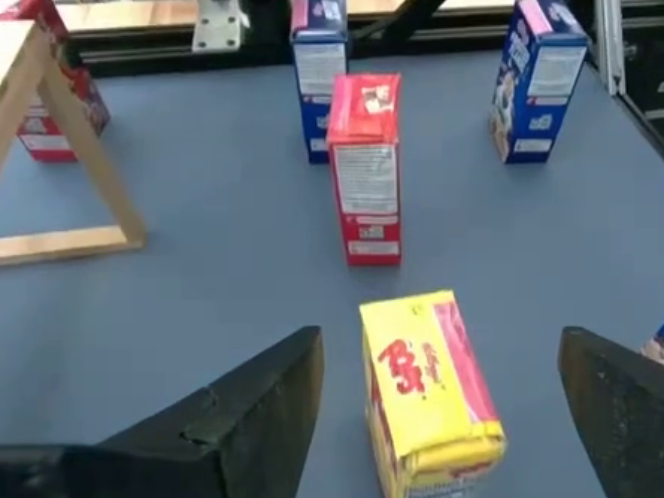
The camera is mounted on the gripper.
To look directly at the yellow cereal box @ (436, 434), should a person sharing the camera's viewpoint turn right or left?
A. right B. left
A.
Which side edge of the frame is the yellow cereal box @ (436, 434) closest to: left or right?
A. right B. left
A.
